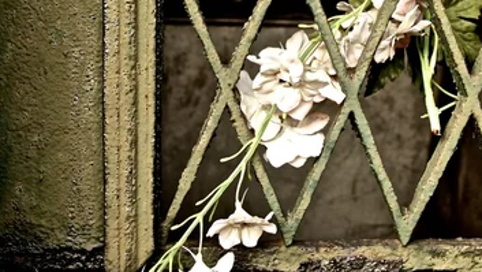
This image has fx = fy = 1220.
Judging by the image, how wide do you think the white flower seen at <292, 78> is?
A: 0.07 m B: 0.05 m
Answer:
A: 0.07 m
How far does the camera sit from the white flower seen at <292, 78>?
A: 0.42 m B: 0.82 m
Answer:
B: 0.82 m
